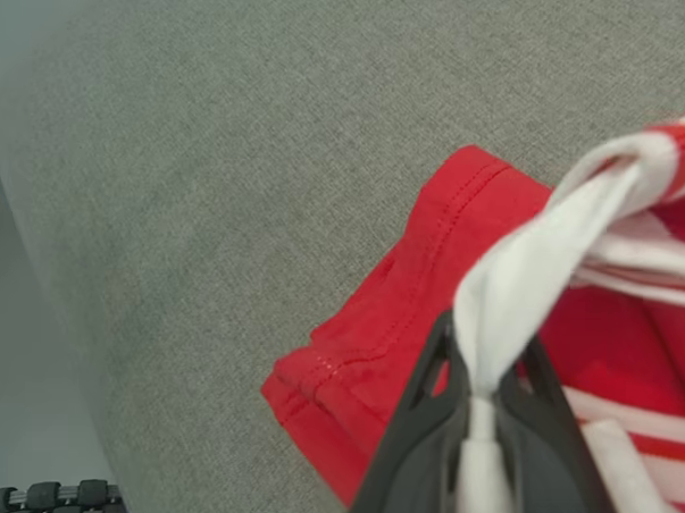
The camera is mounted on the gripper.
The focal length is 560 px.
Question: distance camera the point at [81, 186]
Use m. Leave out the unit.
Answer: 0.279

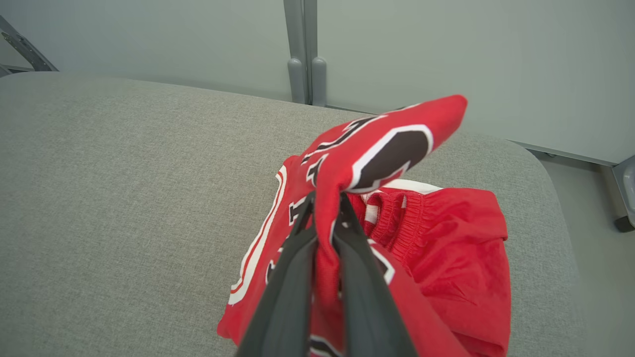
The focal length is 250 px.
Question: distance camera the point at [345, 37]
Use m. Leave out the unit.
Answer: 0.515

